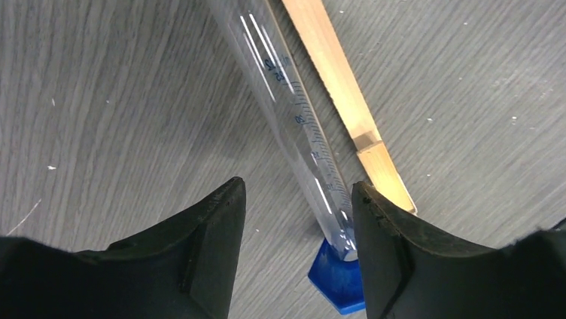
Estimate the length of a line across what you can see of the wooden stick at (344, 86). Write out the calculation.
Real span ≈ 1.2 cm
Edges: (329, 94), (356, 81)
Span in the image = √((356 - 329)² + (94 - 81)²) = 30 px
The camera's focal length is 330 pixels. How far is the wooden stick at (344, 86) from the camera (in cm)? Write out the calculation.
Distance = focal length × real span / span in the image = 330 × 1.2 / 30 = 13.2 cm
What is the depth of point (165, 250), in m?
0.069
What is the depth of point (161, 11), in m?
0.121
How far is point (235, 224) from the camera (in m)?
0.130
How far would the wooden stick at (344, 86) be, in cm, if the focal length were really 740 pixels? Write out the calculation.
Distance = focal length × real span / span in the image = 740 × 1.2 / 30 = 29.6 cm
